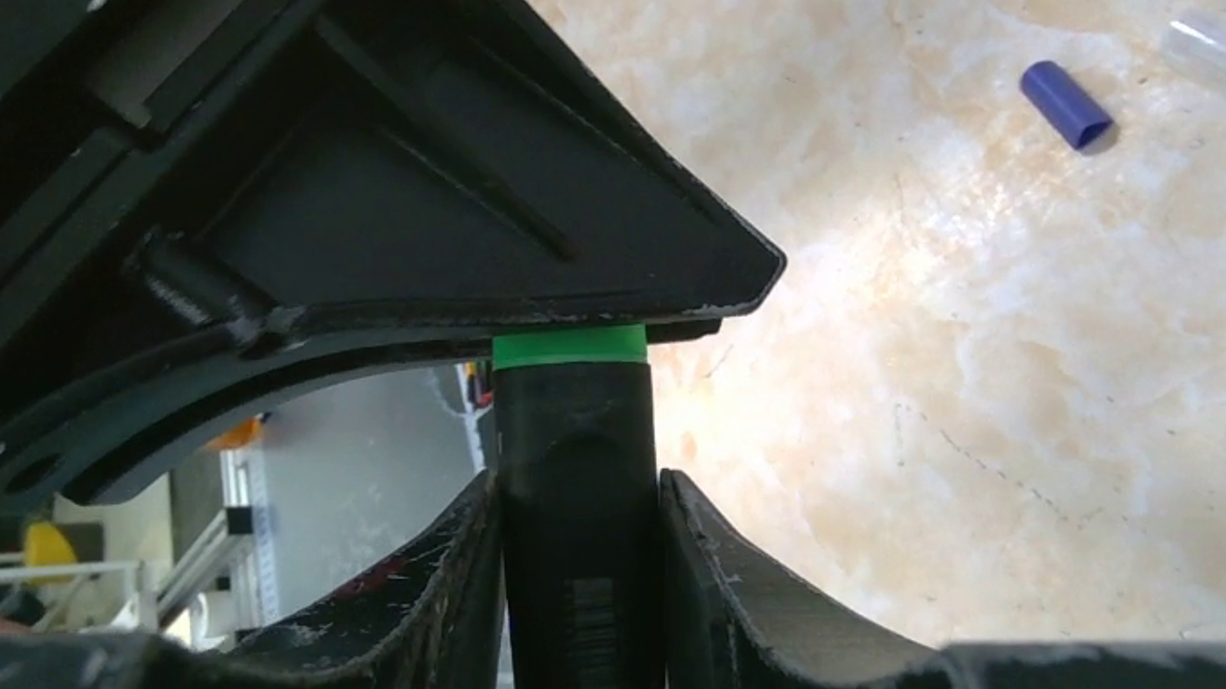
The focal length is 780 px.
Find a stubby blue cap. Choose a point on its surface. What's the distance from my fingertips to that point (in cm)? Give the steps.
Where the fingertips would meet: at (587, 486), depth ≈ 14.9 cm
Stubby blue cap: at (1078, 118), depth ≈ 24.1 cm
Forward = object depth − fingertip depth = 24.1 − 14.9 = 9.2 cm
Right of the fingertips ≈ 15.0 cm
Down from the fingertips ≈ -10.1 cm
Distance = √(forward² + right² + down²) = √(9.2² + 15.0² + (-10.1)²) = 20.3 cm
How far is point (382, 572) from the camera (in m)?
0.094
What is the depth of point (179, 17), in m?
0.099
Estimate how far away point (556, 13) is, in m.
0.465
